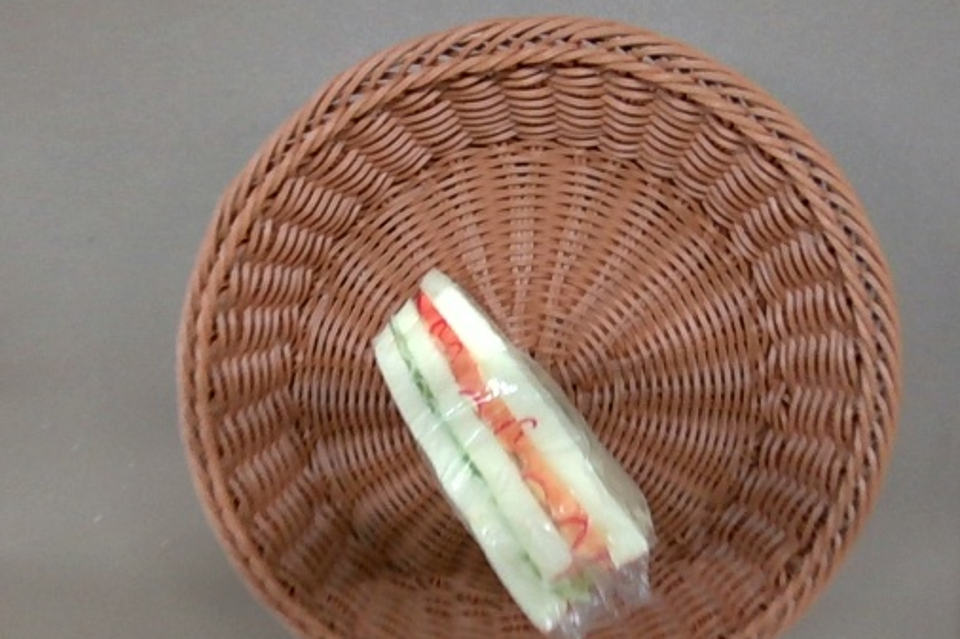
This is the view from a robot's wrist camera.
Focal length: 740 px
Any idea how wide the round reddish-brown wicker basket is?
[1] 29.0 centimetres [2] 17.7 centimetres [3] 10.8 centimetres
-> [1]
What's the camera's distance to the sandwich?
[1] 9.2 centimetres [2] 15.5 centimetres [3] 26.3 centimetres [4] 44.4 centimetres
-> [3]
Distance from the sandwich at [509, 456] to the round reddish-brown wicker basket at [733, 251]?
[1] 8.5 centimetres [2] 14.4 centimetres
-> [2]
